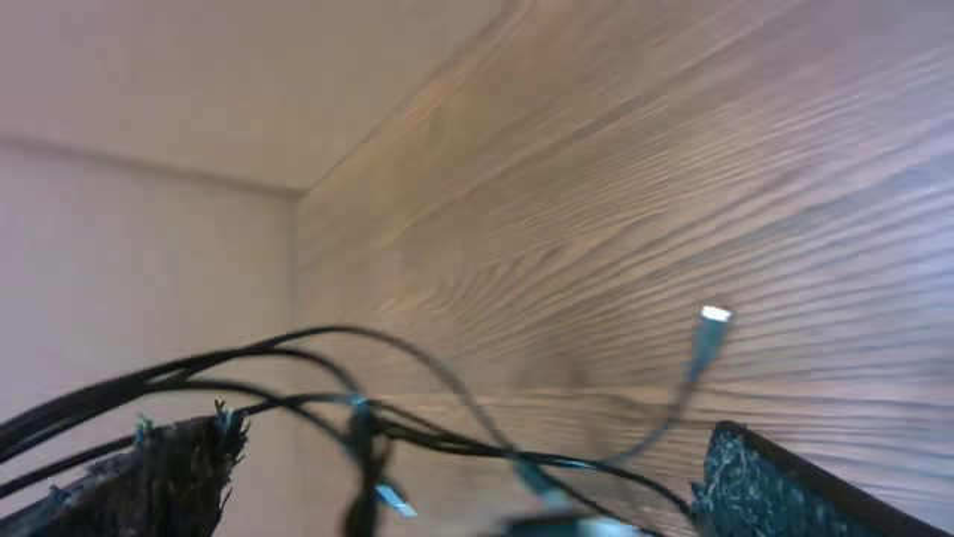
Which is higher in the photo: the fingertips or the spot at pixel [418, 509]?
the fingertips
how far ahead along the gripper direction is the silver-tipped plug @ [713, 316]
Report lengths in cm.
19.7 cm
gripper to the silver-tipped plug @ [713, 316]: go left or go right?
right
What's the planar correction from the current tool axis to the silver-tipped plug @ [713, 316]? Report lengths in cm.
right 15.3 cm, down 8.7 cm
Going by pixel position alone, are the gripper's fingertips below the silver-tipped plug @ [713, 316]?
yes
